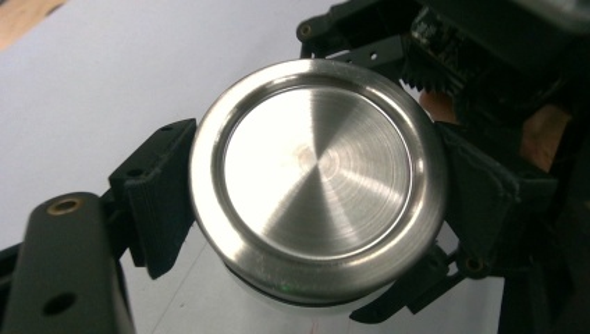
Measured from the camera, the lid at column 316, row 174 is eight centimetres away.
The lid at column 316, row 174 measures seven centimetres across.
